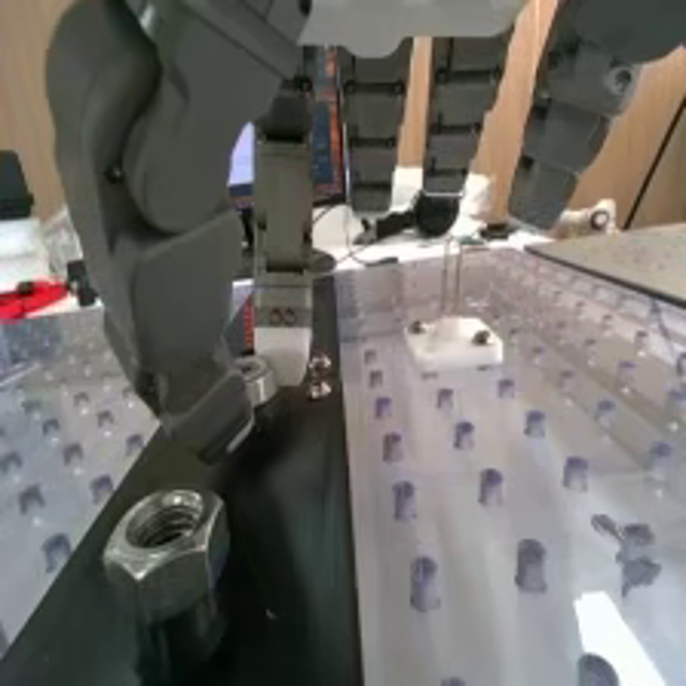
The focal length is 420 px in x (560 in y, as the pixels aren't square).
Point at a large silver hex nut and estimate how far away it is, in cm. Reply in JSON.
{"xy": [166, 552], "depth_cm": 6.8}
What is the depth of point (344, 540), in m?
0.093
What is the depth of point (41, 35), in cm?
240.2
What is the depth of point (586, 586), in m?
0.087
